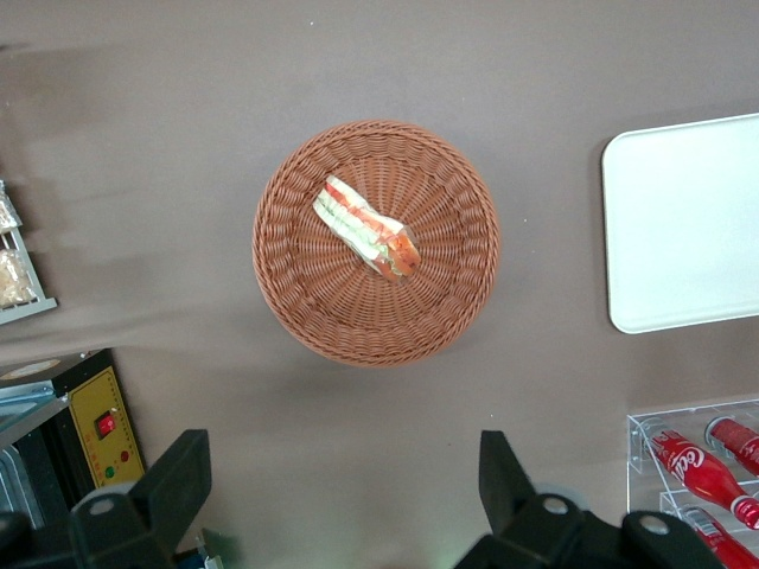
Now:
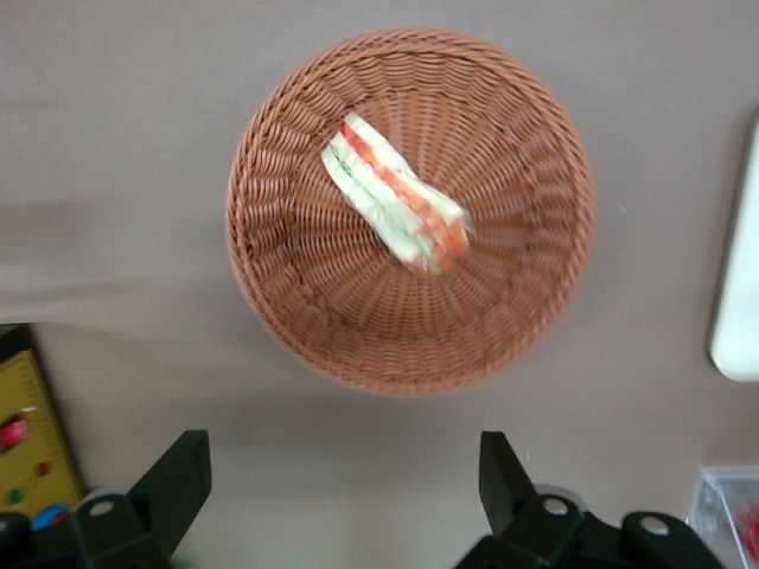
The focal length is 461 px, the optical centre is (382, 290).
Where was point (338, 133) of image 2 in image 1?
[323, 189]
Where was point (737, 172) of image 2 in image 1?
[597, 187]
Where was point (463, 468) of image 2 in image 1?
[443, 431]
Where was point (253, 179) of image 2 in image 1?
[269, 225]
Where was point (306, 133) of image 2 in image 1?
[301, 192]
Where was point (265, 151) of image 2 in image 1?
[275, 205]
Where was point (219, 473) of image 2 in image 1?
[255, 455]
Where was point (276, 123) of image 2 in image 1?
[282, 187]
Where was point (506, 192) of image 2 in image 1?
[441, 217]
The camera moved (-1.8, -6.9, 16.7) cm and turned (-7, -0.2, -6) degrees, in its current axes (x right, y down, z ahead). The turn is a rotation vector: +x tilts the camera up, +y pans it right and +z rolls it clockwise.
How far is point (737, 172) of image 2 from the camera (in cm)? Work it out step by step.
Same point in image 1: (597, 187)
Lens distortion: small
Without the rotation = (597, 187) rotated by (7, 0.2, 6) degrees = (619, 150)
Shift in x = 619 - 737 = -118 px
Pixels from centre = 619 - 382 = 237 px
Depth = (focal length * move right - pixels from centre * move ahead) / shift = (461 * (-1.8) - 237 * 16.7) / (-118) = (-829.8 - 3957.9) / (-118) = -4787.7 / (-118) = 40.6 cm
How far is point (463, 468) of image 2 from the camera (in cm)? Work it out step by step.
Same point in image 1: (443, 431)
Lens distortion: small
Without the rotation = (443, 431) rotated by (7, 0.2, 6) degrees = (431, 377)
Shift in y = 377 - 468 = -91 px
Pixels from centre = 377 - 290 = 87 px
Depth = (focal length * move down - pixels from centre * move ahead) / shift = (461 * (-6.9) - 87 * 16.7) / (-91) = (-3180.9 - 1452.9) / (-91) = -4633.8 / (-91) = 50.9 cm
